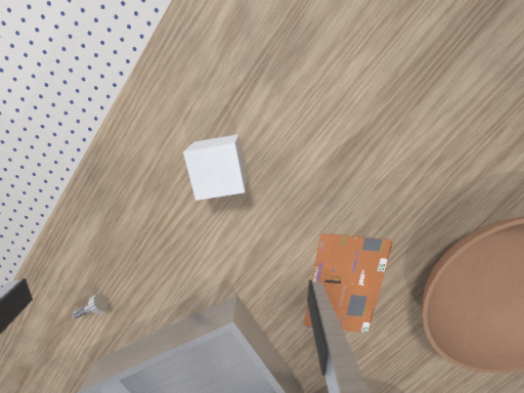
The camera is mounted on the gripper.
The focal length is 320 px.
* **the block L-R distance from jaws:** Right: 3 mm.
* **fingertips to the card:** 178 mm.
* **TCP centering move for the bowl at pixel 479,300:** Right: 199 mm and down: 107 mm.
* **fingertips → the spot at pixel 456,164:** 203 mm.
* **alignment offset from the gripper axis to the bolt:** Left: 96 mm and down: 104 mm.
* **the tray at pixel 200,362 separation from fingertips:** 209 mm.
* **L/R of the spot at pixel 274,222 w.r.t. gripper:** Right.
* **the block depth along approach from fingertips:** 97 mm.
